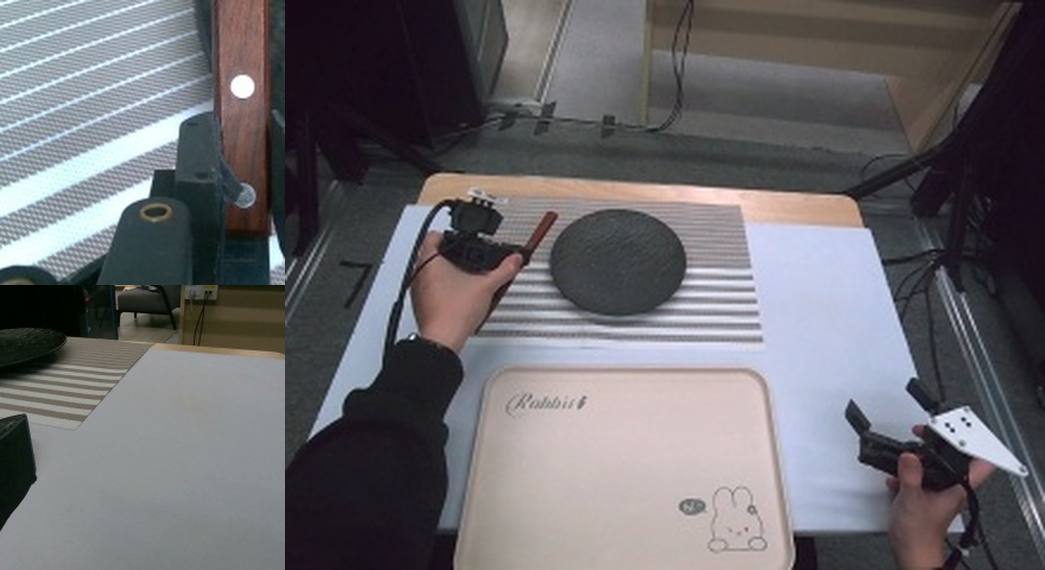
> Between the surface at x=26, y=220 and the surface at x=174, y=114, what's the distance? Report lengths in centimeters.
around 7.6 cm
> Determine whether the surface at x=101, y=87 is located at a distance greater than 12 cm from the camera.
yes
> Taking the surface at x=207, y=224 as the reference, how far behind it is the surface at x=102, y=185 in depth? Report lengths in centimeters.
around 10.5 cm
